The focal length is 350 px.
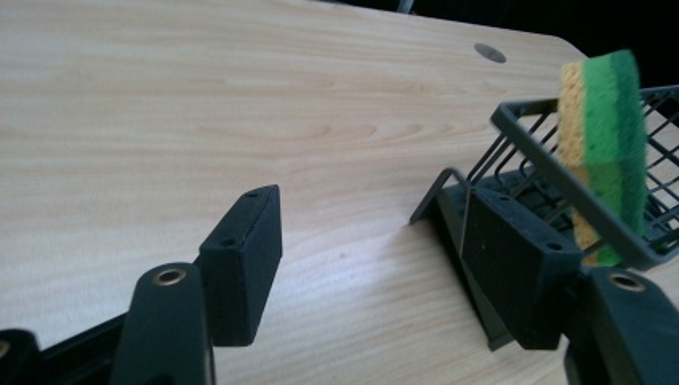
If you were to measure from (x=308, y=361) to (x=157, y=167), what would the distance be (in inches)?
5.75

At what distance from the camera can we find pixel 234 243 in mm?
74

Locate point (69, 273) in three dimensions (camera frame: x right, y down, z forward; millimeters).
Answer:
(-129, 39, 165)

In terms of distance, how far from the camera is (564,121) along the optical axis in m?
0.172

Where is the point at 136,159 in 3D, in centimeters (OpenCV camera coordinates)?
(-12.6, -2.1, 21.5)

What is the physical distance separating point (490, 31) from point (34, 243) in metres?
0.610

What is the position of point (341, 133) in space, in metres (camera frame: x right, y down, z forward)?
(0.002, -0.048, 0.286)

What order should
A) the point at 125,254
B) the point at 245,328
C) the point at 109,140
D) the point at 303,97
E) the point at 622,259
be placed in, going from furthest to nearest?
the point at 303,97
the point at 109,140
the point at 125,254
the point at 622,259
the point at 245,328

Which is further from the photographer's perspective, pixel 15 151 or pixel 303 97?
pixel 303 97

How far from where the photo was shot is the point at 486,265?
89 millimetres

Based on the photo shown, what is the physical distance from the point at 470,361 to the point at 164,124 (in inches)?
9.64

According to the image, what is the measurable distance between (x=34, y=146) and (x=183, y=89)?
0.102m

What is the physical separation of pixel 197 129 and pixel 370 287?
16.1cm

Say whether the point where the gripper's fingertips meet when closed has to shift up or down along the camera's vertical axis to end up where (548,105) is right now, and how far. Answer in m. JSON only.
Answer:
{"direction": "up", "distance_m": 0.056}

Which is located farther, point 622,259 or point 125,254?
point 125,254

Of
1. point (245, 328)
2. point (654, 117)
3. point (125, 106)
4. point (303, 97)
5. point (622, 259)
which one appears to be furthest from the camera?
point (654, 117)

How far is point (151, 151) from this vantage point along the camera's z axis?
222 millimetres

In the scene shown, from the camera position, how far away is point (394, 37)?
432 mm

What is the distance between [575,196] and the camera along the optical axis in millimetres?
143

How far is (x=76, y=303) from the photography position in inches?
6.21

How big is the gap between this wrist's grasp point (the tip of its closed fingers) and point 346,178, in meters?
0.143

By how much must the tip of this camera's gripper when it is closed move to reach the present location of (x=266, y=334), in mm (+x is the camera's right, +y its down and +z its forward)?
(-46, 63, 59)

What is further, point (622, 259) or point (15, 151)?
point (15, 151)

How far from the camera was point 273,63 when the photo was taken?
0.323 m

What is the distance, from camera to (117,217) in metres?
0.188

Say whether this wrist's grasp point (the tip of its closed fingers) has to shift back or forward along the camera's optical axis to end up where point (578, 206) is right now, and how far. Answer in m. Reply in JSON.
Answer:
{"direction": "forward", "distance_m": 0.029}
